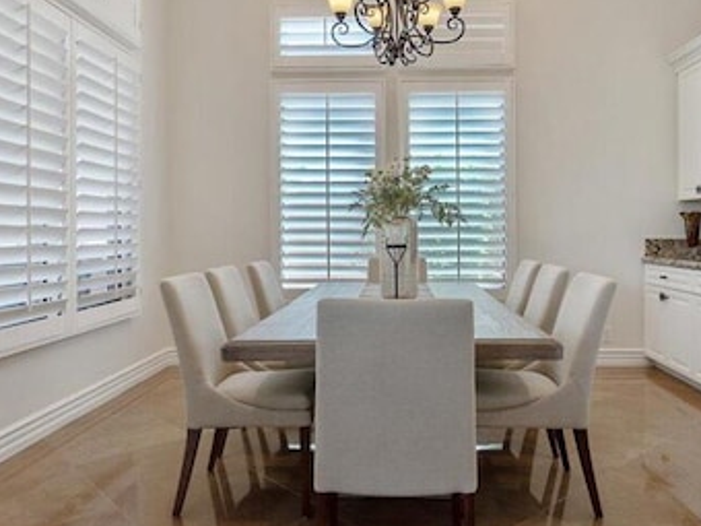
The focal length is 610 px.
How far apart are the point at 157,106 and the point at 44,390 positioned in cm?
249

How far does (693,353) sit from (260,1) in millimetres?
4381

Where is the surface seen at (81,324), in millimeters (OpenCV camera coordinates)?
(-1604, 361, 3831)

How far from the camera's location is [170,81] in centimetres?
527

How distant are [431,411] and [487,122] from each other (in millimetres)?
3593

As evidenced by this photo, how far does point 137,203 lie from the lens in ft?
15.2

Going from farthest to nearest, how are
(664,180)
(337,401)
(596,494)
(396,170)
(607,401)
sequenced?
1. (664,180)
2. (607,401)
3. (396,170)
4. (596,494)
5. (337,401)

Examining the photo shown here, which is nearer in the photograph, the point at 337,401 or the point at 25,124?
the point at 337,401

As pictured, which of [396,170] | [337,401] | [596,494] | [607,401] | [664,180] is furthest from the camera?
[664,180]

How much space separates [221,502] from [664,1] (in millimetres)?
4989

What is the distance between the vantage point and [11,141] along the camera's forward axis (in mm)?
3148

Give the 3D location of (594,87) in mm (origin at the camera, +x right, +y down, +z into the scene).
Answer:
(2060, -1477, 4938)

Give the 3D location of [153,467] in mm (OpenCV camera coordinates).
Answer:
(-962, 1001, 3167)

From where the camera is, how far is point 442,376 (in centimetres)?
184

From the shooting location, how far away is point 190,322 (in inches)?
101

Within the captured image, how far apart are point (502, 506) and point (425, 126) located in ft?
10.5

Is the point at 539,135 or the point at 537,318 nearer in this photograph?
the point at 537,318

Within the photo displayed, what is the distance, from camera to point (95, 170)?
4.03m

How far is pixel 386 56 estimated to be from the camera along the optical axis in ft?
11.2

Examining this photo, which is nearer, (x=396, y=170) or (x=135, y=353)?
(x=396, y=170)

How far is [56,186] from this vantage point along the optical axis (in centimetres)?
355

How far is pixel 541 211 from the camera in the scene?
5.03 m

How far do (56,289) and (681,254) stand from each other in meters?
4.46
